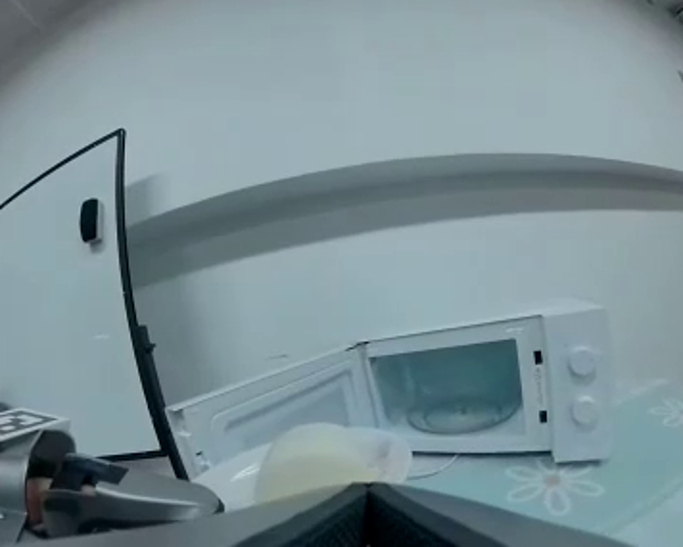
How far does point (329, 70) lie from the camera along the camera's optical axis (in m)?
0.90

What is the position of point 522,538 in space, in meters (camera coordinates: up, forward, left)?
(-0.064, 0.045, -0.045)

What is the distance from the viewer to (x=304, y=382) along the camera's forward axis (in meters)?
0.43

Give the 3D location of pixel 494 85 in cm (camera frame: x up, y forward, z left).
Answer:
(69.0, 89.8, -51.4)

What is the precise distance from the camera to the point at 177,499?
12.9 cm

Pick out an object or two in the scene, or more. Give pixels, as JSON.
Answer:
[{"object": "microwave", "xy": [488, 386]}, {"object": "plate", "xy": [240, 475]}]

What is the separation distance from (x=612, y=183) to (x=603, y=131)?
0.27 meters

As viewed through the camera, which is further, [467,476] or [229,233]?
[229,233]

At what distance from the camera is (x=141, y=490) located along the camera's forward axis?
0.405ft

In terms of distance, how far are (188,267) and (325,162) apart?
0.57m

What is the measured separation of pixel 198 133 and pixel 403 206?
2.308ft

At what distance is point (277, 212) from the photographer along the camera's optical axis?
3.226 ft

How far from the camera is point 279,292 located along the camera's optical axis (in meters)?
0.94

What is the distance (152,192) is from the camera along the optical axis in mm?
844

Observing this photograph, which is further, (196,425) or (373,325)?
(373,325)

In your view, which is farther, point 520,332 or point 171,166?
point 171,166

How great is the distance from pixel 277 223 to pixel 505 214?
805 millimetres

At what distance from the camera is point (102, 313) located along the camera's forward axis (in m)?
0.65
